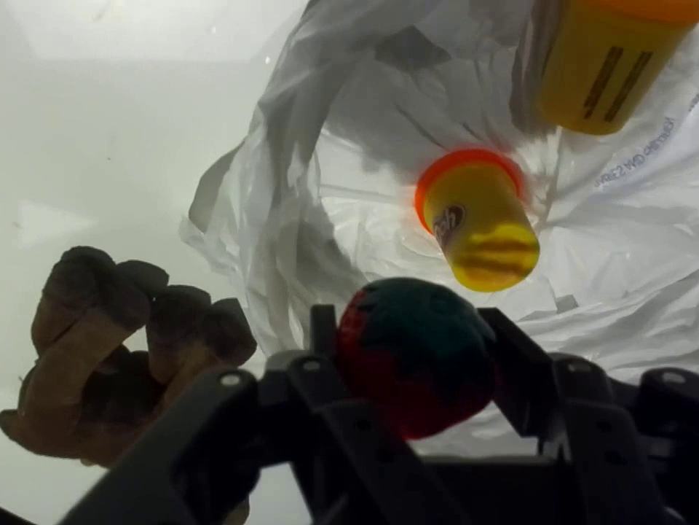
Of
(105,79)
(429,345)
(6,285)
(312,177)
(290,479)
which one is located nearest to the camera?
(429,345)

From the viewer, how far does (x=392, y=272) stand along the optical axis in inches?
11.84

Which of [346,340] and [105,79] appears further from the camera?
[105,79]

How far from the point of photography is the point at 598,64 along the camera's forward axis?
0.20 m

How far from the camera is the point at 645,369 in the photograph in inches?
11.95

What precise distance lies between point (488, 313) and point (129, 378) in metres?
0.24

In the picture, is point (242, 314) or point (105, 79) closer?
point (105, 79)

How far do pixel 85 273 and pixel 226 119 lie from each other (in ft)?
0.36

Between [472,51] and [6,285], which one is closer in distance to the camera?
[472,51]

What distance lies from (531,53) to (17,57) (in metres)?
0.22

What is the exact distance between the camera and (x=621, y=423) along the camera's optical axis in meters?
0.10

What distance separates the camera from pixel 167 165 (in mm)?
254

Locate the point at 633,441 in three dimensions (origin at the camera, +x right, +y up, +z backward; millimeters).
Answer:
(49, -31, -95)

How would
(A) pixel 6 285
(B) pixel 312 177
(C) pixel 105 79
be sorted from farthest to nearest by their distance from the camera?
(A) pixel 6 285, (B) pixel 312 177, (C) pixel 105 79

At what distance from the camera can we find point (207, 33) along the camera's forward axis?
0.718 ft

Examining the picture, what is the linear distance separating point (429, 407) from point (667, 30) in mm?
157

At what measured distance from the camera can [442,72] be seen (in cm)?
23.6

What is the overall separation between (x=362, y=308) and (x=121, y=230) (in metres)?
0.18

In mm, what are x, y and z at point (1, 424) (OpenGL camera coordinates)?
(-197, -91, -289)

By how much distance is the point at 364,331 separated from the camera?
0.468ft

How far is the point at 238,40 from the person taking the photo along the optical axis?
0.729 ft

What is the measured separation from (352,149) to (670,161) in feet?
0.51

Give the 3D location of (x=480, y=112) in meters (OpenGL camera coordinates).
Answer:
(0.059, 0.068, -0.248)
